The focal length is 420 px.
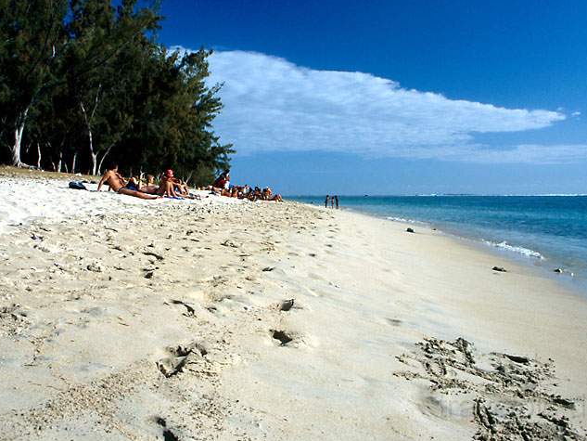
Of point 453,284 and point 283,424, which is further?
point 453,284

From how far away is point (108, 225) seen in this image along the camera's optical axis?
7.03 m

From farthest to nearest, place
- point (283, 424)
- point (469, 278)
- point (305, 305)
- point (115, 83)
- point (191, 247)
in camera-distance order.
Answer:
point (115, 83) → point (469, 278) → point (191, 247) → point (305, 305) → point (283, 424)

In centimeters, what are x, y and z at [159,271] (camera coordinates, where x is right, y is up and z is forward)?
(-146, -56, 456)

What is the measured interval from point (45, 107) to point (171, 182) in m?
16.1

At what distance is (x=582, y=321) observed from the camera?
17.2 ft

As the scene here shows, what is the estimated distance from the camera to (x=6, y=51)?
2189 centimetres

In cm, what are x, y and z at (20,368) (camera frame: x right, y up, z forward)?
(-148, -80, 226)

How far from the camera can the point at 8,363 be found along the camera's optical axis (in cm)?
228

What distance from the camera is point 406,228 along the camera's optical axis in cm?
2010

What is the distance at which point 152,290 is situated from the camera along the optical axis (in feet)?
12.7

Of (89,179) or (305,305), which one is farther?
(89,179)

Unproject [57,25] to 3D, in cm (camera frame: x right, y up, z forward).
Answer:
(-1279, 1057, 2262)

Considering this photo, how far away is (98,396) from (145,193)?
12.6 meters

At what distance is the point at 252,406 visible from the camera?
223 centimetres

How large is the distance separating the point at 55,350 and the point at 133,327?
57 cm

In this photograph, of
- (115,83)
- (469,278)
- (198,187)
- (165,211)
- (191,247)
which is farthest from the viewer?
(198,187)

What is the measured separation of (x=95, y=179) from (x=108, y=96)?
32.9ft

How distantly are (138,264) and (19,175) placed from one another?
1363 centimetres

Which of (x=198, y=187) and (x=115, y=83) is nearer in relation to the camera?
(x=115, y=83)

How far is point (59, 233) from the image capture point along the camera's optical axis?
5.72 meters

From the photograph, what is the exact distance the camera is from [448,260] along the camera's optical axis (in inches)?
389

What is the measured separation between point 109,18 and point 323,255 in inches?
970
